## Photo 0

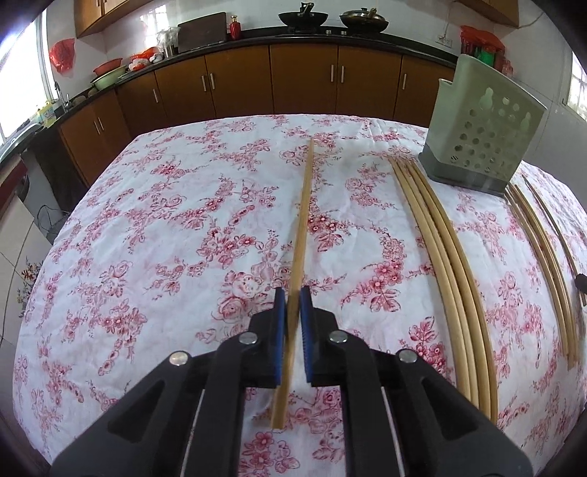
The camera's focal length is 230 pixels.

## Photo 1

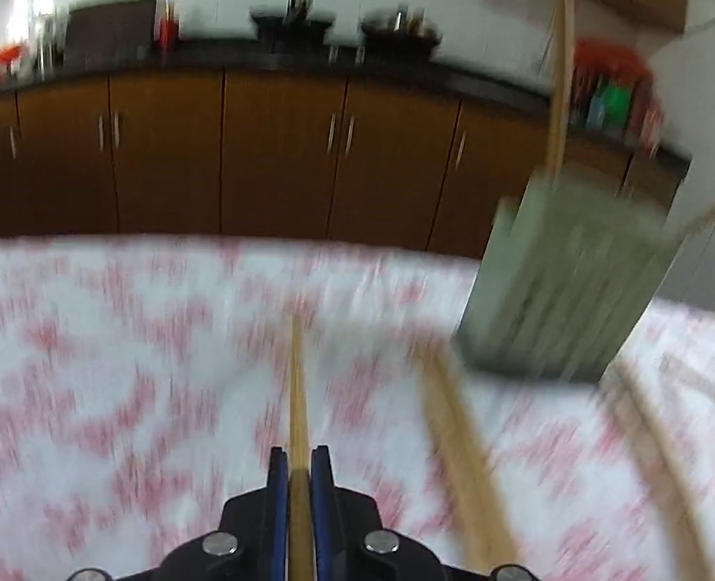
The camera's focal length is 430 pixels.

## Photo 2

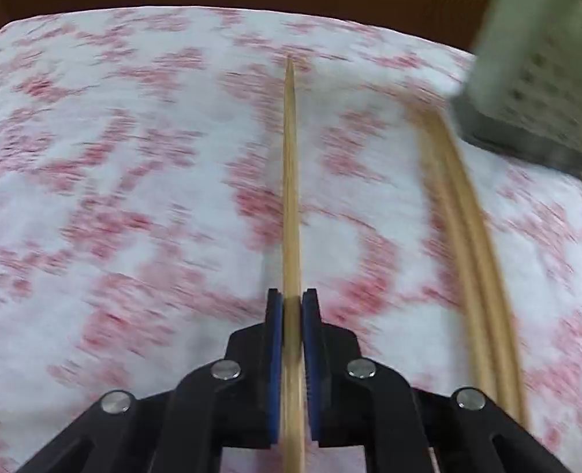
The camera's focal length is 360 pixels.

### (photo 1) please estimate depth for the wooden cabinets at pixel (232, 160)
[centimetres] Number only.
132.5

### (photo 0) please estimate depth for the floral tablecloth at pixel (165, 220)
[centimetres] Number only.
17.5

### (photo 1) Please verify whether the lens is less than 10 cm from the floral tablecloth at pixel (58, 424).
no

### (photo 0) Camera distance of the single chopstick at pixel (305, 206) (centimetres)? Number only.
17.8

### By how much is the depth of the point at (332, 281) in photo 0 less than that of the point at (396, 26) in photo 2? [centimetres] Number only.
104.6

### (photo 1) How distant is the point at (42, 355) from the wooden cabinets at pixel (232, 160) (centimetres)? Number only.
121.1

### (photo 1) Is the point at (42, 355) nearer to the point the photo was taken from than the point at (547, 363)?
yes

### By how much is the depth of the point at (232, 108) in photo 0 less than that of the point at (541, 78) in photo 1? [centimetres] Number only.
59.8

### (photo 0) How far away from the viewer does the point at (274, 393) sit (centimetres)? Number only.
9.6

